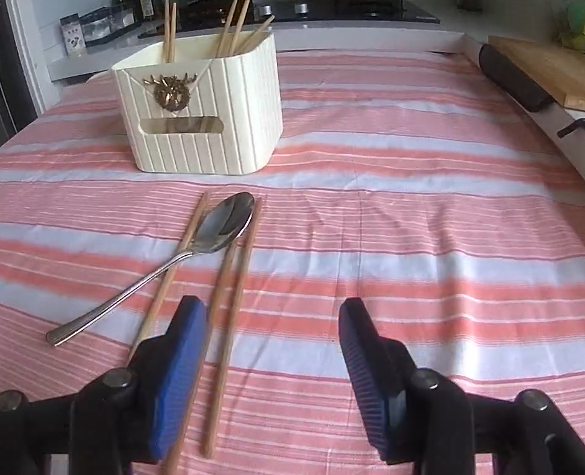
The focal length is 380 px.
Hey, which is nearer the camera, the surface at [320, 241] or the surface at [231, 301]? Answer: the surface at [231, 301]
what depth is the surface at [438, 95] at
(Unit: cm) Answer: 51.4 cm
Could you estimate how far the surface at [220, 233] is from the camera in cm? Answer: 30.7 cm
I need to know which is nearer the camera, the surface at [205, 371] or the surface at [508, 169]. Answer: the surface at [205, 371]
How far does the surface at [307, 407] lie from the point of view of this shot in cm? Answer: 20.2 cm
